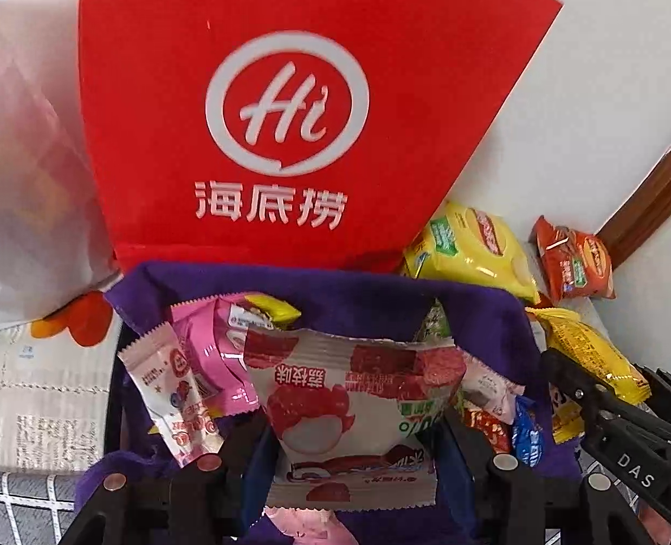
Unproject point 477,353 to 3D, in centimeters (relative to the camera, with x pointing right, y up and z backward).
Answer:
(12.5, -6.9, -26.7)

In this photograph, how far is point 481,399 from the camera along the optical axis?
220 mm

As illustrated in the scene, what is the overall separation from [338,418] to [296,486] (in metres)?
0.039

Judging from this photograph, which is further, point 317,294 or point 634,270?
point 634,270

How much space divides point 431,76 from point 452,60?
0.047 ft

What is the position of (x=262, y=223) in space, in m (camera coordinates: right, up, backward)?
(-0.048, 0.032, -0.213)

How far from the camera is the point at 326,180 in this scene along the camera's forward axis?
195 mm

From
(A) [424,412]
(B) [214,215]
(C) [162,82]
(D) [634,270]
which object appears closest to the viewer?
(A) [424,412]

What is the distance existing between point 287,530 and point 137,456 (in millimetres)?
89

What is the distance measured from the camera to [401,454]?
0.090 metres

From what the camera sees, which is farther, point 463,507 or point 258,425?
point 258,425

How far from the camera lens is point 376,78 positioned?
14.7 centimetres

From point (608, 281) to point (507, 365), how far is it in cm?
33.1

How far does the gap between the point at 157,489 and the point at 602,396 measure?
0.183m

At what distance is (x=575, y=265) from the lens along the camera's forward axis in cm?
37.8

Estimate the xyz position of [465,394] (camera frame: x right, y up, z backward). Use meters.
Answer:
(0.097, -0.090, -0.224)

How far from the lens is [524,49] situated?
0.126 meters

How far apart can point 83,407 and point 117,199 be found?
139mm

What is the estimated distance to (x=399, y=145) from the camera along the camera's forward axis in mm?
180

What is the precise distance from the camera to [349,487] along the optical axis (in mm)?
96

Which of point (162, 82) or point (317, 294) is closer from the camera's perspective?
point (162, 82)

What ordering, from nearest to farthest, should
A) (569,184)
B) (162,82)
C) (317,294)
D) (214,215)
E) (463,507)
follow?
(463,507) < (162,82) < (214,215) < (317,294) < (569,184)

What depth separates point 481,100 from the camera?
0.512ft
